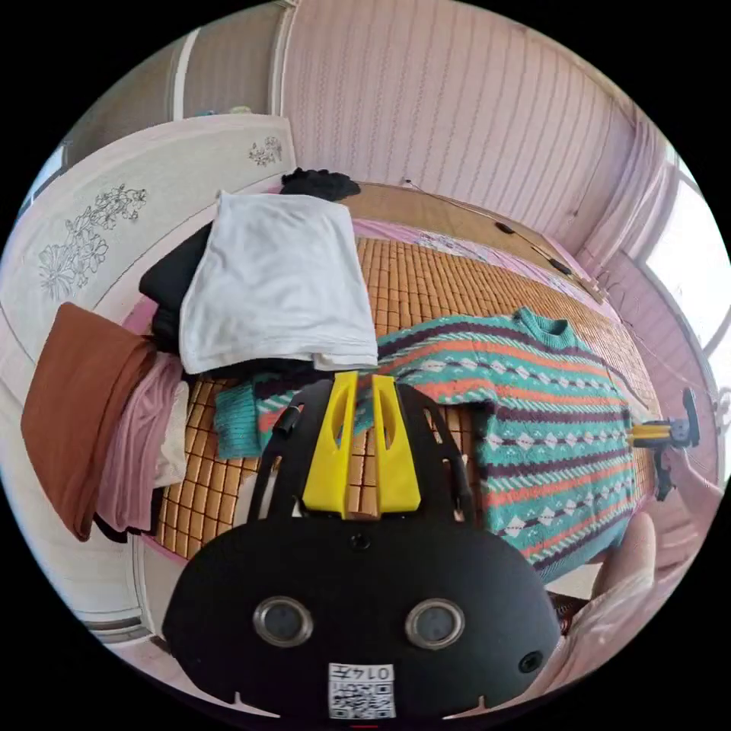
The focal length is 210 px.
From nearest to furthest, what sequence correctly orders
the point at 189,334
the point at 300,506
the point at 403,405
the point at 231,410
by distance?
the point at 300,506
the point at 403,405
the point at 189,334
the point at 231,410

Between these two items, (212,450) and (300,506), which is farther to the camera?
(212,450)

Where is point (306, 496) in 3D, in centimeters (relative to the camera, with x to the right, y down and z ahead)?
(-2.0, 4.0, 6.1)

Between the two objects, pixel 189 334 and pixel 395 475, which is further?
pixel 189 334

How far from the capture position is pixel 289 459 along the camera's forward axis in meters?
0.072

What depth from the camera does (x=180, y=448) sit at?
0.713ft

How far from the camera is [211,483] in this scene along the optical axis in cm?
21.7

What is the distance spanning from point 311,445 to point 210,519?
266mm

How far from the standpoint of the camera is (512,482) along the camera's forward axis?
0.234m

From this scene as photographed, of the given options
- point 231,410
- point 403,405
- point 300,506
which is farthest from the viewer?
point 231,410

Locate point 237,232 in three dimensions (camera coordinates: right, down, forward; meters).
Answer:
(-0.164, -0.177, 0.207)

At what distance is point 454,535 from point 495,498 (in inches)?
10.03

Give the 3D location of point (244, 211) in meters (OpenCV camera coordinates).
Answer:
(-0.174, -0.228, 0.221)

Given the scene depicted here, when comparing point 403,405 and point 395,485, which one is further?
point 403,405

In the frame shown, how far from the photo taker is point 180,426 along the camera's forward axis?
228 millimetres

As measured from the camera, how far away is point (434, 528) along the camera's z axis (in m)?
0.048

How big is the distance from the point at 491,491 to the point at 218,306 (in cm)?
38.2

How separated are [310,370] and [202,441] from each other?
0.631ft

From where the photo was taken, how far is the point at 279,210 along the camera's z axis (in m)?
0.230

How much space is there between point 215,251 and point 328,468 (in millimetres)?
271

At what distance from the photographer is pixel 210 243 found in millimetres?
195

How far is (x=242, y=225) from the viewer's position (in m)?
0.212

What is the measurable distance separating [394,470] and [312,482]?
0.093 ft
